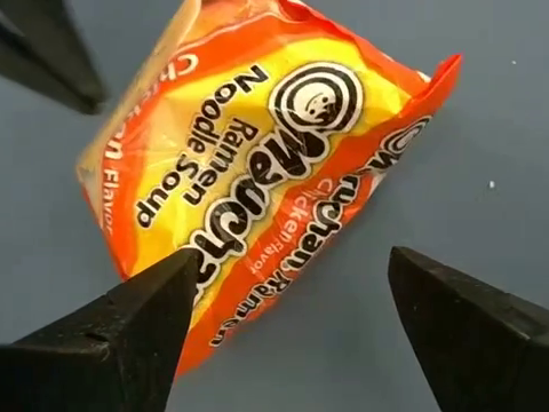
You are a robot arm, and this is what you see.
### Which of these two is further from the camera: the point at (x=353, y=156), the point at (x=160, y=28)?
point at (x=160, y=28)

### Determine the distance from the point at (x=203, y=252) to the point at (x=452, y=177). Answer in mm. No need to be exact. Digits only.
93

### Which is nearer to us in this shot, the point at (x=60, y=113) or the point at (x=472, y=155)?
point at (x=472, y=155)

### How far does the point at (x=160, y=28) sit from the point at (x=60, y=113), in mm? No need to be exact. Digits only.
88

